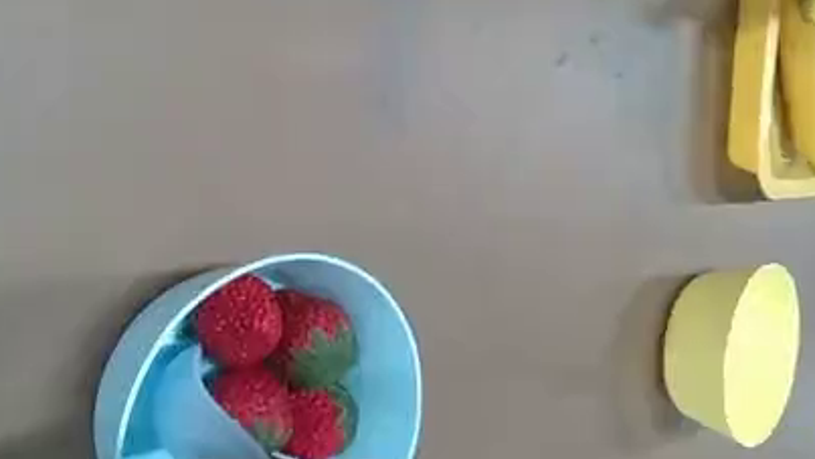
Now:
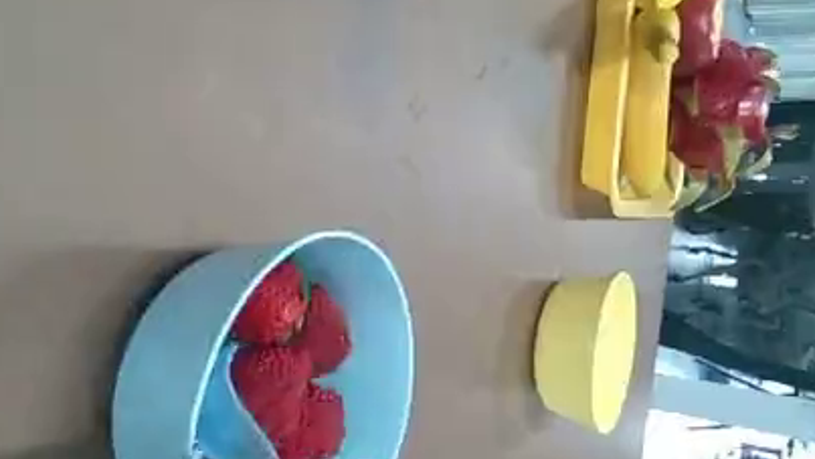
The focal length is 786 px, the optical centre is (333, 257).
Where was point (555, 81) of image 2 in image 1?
[680, 53]
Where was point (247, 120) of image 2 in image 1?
[247, 142]
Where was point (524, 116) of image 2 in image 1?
[635, 97]
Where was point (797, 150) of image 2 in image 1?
out of view
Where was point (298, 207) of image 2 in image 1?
[317, 222]
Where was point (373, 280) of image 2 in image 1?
[371, 297]
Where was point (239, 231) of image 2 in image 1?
[245, 251]
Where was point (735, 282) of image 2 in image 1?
out of view
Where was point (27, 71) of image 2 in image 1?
out of view
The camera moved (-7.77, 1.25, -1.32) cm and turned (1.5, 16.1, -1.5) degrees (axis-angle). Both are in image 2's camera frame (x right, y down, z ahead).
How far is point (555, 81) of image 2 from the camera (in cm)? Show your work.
Match in image 1: (680, 53)
Lens distortion: small
With the camera's turn undone = (680, 53) rotated by (-1.5, -16.1, 1.5) degrees = (443, 95)
Disparity in x = 443 - 555 = -112 px
Pixels from centre = 443 - 333 = 110 px
Depth = (focal length * move right - pixels from centre * move ahead) / disparity = (786 * (-7.77) - 110 * (-1.32)) / (-112) = (-6107.22 - (-145.2)) / (-112) = -5962.02 / (-112) = 53.2 cm
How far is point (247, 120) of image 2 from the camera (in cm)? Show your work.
Match in image 1: (247, 142)
Lens distortion: small
With the camera's turn undone = (247, 142) rotated by (-1.5, -16.1, 1.5) degrees = (14, 150)
Disparity in x = 14 - 247 = -233 px
Pixels from centre = 14 - 333 = -319 px
Depth = (focal length * move right - pixels from centre * move ahead) / disparity = (786 * (-7.77) - (-319) * (-1.32)) / (-233) = (-6107.22 - 421.08) / (-233) = -6528.3 / (-233) = 28.0 cm
